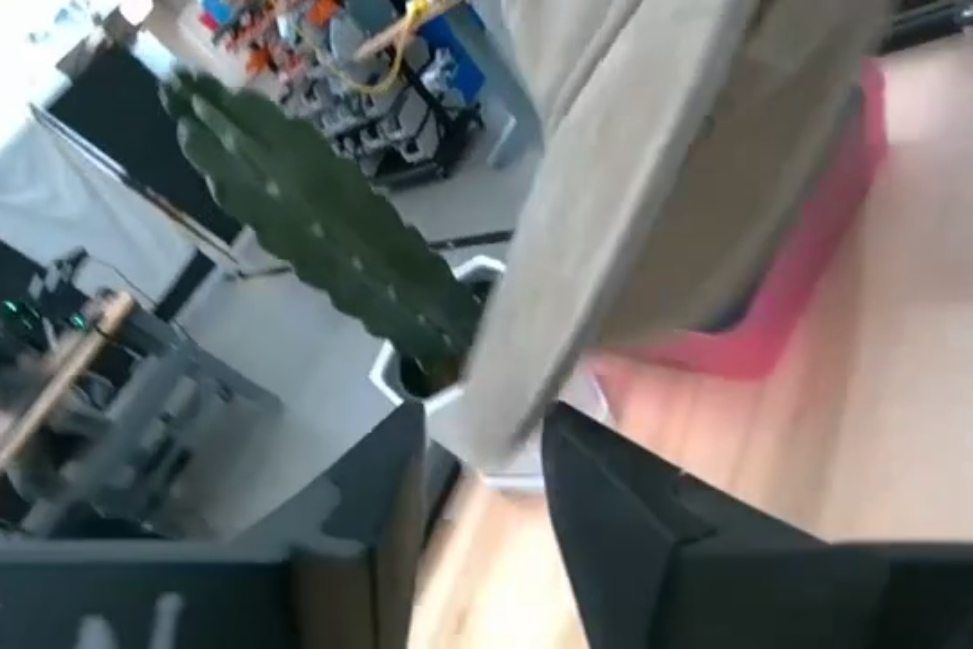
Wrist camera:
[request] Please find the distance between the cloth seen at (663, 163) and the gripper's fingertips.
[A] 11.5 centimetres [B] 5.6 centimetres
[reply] B
